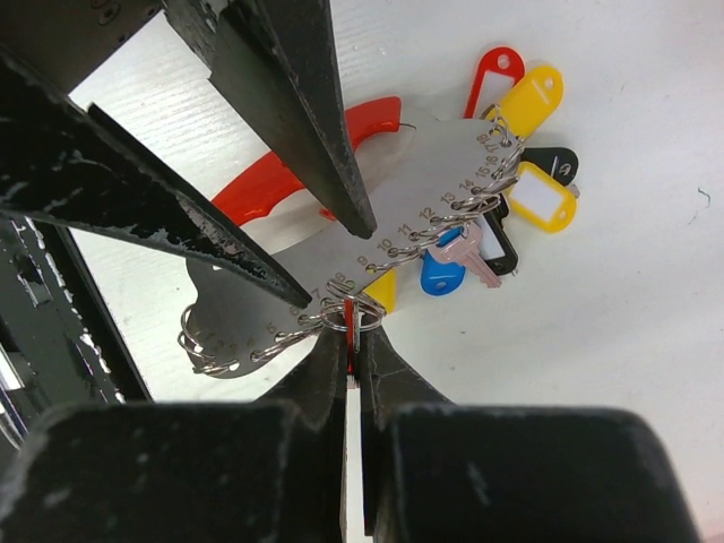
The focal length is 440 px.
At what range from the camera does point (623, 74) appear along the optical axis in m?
0.203

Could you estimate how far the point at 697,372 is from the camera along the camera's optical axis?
0.773 feet

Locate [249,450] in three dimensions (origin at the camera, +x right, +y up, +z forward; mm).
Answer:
(-8, -13, 32)

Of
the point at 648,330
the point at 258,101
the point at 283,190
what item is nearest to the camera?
the point at 258,101

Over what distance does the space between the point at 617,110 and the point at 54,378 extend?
12.46 inches

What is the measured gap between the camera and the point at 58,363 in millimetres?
233

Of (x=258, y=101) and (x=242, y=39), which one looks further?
(x=258, y=101)

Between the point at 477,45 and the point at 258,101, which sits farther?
the point at 477,45

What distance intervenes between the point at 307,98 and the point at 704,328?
0.820 ft

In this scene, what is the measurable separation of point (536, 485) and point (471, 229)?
168 millimetres

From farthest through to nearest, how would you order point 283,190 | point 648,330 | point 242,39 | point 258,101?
point 648,330 → point 283,190 → point 258,101 → point 242,39

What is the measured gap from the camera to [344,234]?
0.157 metres

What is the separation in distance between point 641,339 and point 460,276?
0.351ft

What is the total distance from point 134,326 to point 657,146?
277 millimetres

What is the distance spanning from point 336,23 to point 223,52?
136 millimetres

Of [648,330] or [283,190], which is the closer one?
[283,190]

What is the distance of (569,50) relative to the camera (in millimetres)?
201

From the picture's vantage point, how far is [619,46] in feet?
0.658

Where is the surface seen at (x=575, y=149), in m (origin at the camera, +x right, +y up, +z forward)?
(0.102, 0.059, 0.211)

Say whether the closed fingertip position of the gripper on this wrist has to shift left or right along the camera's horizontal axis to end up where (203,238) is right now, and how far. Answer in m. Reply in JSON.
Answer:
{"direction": "left", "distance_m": 0.028}

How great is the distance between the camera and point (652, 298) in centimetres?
22.7

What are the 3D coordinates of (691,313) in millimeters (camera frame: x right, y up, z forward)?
(173, -21, 229)

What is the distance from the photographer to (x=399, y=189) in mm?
160

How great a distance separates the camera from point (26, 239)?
21.8 centimetres

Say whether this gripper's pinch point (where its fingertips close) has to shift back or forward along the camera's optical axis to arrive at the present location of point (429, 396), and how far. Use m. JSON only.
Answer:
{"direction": "back", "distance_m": 0.068}

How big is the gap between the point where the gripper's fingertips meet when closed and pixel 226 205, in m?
0.083

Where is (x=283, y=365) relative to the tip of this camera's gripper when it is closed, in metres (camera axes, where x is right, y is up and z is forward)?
(-0.040, -0.032, 0.085)
